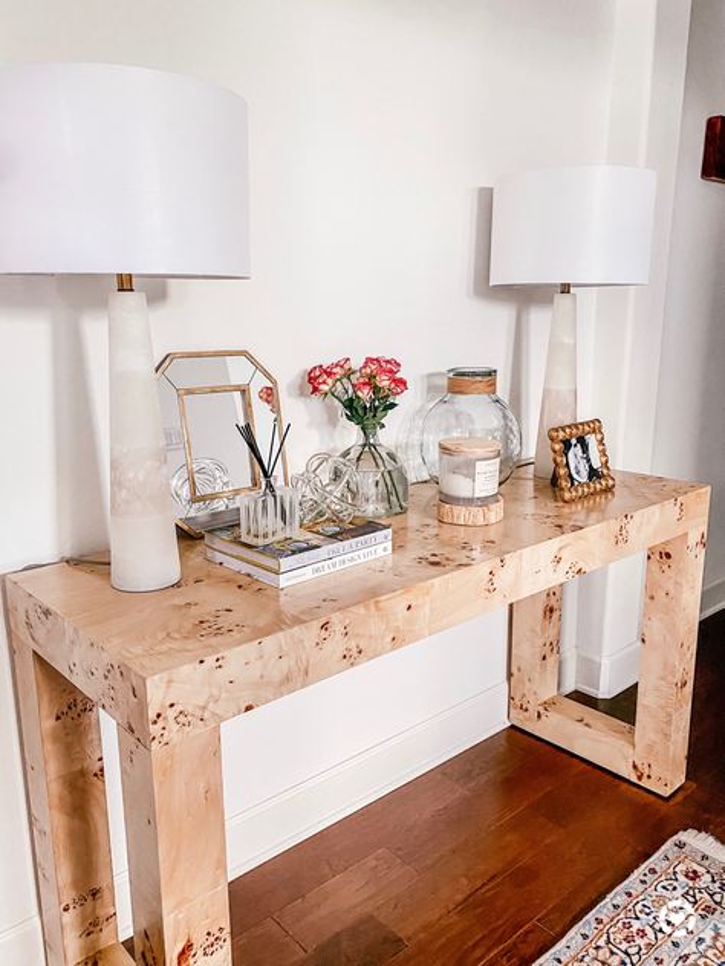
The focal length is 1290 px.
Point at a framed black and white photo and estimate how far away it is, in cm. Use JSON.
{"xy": [580, 460], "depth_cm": 290.8}
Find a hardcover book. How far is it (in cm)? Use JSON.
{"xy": [302, 544], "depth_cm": 240.5}
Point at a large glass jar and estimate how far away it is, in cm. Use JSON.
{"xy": [471, 419], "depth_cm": 288.9}
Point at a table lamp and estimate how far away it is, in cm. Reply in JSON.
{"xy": [568, 257], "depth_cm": 283.4}
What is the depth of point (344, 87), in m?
2.723
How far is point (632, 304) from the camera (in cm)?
335.7
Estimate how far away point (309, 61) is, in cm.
265.2
